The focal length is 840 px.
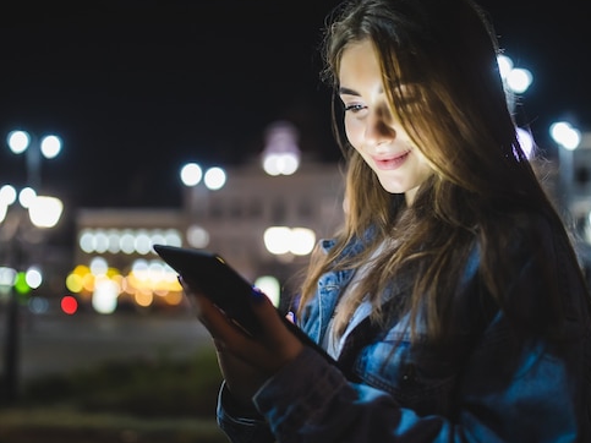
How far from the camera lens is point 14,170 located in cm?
1738

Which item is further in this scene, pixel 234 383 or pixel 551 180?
pixel 551 180

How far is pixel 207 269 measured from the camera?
4.98 feet

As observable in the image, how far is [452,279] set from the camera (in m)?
1.61

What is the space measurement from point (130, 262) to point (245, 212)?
11.1 m

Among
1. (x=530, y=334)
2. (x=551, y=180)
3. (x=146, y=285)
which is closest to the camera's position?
(x=530, y=334)

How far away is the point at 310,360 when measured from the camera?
1.54 metres

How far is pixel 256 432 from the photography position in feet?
6.31

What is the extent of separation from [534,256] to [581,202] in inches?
2642

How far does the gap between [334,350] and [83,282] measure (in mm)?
63465

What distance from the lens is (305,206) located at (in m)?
63.8

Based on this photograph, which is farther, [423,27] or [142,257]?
[142,257]

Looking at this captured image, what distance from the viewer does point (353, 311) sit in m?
1.78

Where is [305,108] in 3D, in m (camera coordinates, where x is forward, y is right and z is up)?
(64.15, 0.75, 8.64)

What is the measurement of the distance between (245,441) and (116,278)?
6178 cm

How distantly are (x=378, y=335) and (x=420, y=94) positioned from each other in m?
0.50

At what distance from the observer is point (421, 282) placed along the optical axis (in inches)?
64.5

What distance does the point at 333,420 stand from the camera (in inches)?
59.4

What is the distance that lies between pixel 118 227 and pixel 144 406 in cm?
5765

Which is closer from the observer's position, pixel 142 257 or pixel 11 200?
pixel 11 200

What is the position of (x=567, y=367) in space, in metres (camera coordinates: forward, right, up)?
(1.48, 0.48, -0.26)

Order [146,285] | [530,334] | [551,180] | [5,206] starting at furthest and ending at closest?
[146,285]
[5,206]
[551,180]
[530,334]

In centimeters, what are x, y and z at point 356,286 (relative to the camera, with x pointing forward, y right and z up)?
(181, 13, -14)
